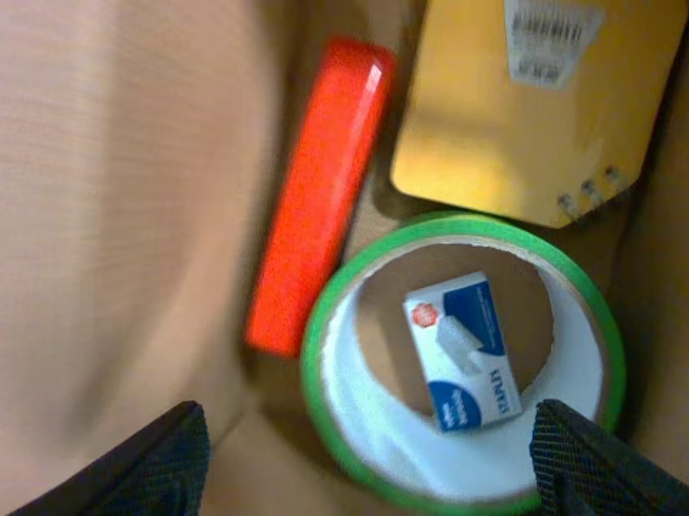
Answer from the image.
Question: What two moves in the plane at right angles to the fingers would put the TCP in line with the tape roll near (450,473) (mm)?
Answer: Right by 25 millimeters, down by 54 millimeters

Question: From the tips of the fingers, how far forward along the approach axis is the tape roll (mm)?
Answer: 32 millimeters

